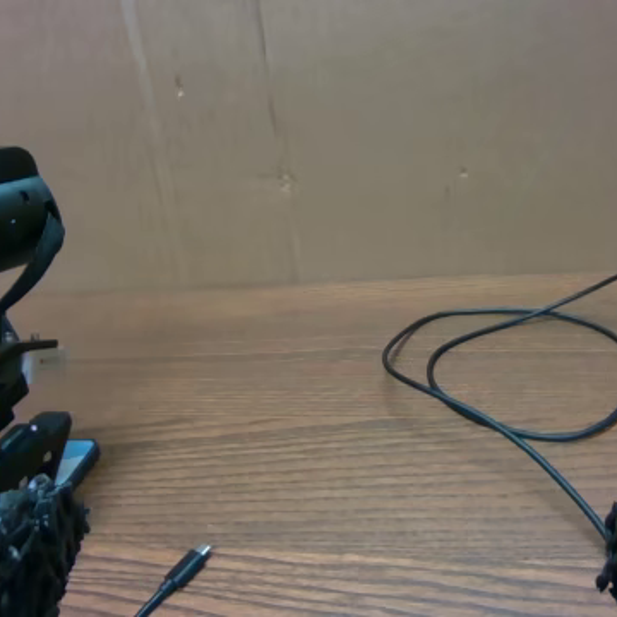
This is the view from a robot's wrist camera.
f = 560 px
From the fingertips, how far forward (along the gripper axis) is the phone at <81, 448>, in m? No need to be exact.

0.24 metres

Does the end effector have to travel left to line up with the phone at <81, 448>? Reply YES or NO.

YES

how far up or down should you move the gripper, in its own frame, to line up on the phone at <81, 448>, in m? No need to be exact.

0.18 metres down

